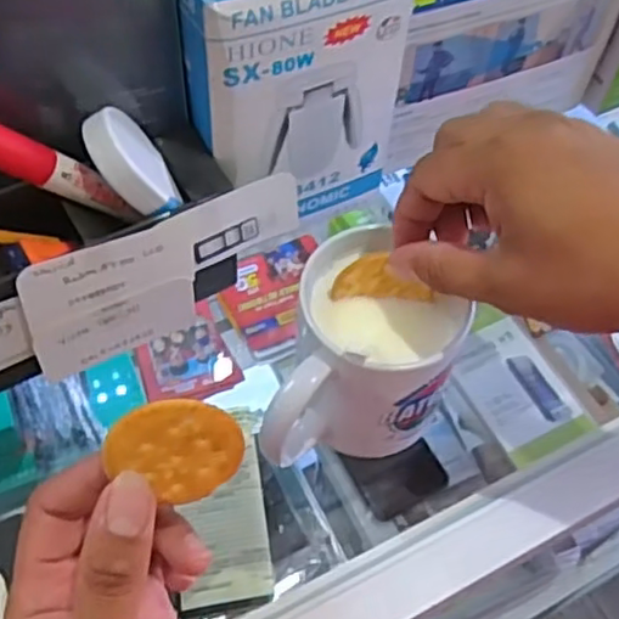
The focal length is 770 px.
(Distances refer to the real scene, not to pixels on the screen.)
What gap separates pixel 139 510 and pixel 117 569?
0.069ft

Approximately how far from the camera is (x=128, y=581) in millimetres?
272

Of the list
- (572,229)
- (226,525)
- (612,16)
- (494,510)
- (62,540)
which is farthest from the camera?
(226,525)

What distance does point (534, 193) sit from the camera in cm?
27.7

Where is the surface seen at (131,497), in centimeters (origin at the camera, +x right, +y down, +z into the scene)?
(-6.3, 6.7, 28.1)

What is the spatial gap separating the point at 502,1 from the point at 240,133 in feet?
0.571

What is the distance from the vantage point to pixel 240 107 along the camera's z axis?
0.378 m

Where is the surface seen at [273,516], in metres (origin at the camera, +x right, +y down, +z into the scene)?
(-0.030, 0.173, 0.655)

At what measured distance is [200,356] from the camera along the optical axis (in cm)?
71.4

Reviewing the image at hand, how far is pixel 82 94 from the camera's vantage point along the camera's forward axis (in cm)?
37.7

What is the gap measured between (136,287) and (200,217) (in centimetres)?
5.0

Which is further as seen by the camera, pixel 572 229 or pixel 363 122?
pixel 363 122

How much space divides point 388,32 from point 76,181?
0.566 ft

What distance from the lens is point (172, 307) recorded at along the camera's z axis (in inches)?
16.92

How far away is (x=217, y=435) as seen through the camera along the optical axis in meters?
0.283

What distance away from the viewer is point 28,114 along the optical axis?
376mm

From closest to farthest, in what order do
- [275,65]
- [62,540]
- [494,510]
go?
[62,540] → [275,65] → [494,510]

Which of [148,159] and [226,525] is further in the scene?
[226,525]

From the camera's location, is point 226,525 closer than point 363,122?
No

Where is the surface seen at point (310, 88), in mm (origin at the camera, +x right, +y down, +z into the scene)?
(1, -113, 388)

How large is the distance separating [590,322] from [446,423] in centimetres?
61.6

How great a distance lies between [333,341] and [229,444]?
81mm

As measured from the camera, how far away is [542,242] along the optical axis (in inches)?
10.91
